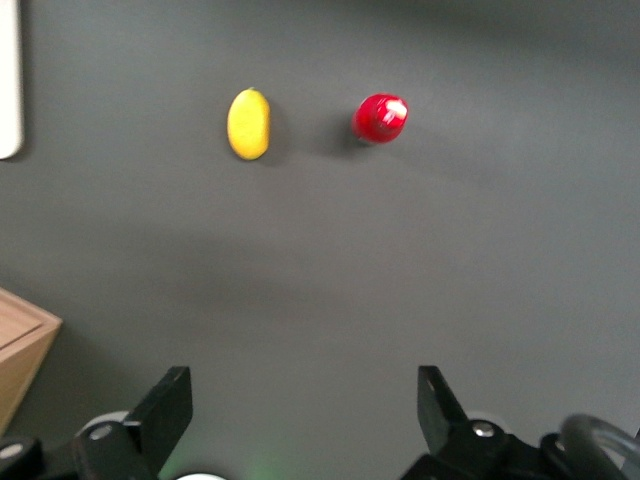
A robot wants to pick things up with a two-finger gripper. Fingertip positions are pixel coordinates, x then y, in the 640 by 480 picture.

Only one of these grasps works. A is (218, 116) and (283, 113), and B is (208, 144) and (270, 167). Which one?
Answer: A

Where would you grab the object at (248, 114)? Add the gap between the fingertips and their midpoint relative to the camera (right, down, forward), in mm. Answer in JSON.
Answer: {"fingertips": [[224, 123], [278, 127]], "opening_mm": 68, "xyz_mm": [-91, -145, 481]}

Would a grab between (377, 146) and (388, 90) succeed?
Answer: Yes

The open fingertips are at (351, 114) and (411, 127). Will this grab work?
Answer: Yes

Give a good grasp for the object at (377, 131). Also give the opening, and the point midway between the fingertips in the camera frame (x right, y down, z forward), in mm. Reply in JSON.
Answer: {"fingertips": [[375, 147], [389, 89]], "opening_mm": 55, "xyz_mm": [55, -115, 364]}

